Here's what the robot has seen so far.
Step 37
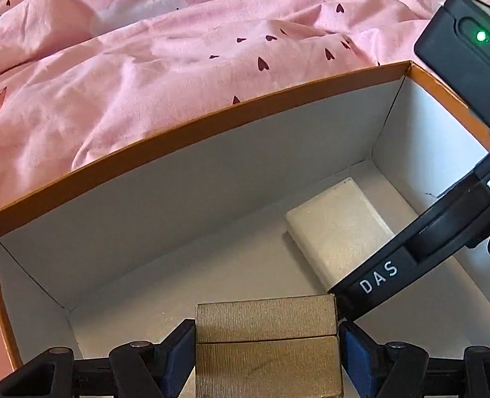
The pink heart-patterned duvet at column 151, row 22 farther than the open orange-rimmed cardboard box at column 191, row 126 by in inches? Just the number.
10.1
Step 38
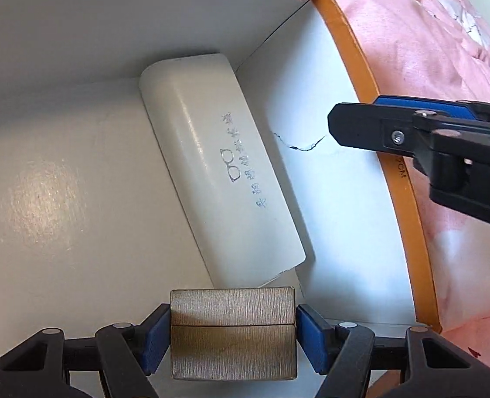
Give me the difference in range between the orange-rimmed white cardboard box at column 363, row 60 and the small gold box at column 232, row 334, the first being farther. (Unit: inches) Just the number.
1.4
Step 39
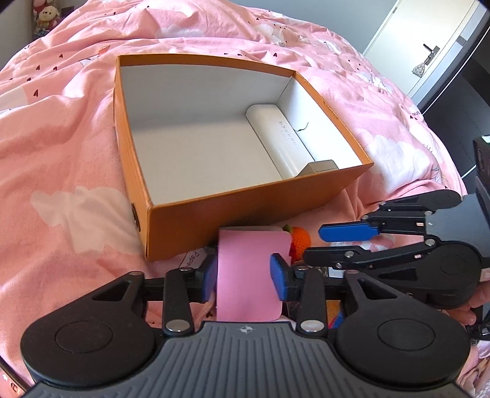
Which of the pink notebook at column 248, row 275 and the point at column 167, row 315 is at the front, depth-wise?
point at column 167, row 315
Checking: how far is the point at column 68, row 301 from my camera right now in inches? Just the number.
5.0
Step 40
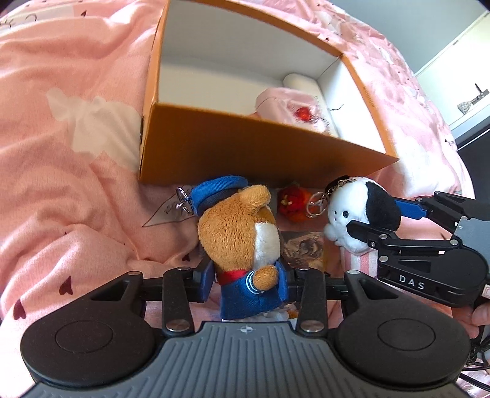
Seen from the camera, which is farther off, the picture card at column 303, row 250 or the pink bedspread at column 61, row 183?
picture card
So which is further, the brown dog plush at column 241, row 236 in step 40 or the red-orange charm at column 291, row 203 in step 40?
red-orange charm
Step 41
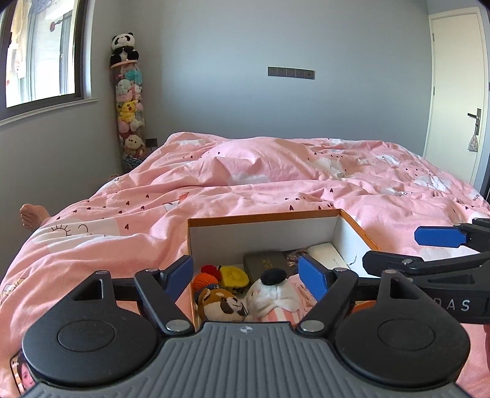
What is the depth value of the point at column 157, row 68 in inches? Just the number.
69.2
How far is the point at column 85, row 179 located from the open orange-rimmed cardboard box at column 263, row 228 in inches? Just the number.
65.2
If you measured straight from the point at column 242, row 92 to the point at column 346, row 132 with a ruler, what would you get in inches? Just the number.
42.3
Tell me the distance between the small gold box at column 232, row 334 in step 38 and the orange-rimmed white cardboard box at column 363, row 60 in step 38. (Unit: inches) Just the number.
6.1
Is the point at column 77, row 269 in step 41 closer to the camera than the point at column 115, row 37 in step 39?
Yes.
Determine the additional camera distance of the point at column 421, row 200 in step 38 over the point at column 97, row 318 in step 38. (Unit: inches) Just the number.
1.6
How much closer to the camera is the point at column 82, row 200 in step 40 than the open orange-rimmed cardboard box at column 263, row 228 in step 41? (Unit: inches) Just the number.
10.0
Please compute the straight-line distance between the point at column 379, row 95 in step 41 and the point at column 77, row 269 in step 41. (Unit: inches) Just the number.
98.6
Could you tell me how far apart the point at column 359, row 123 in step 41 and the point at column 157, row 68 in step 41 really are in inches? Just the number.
79.5
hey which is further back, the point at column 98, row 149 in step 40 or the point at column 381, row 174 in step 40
point at column 381, row 174 in step 40
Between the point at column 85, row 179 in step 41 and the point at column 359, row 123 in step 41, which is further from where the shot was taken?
point at column 359, row 123 in step 41
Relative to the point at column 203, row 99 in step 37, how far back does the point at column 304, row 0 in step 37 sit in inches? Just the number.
4.4
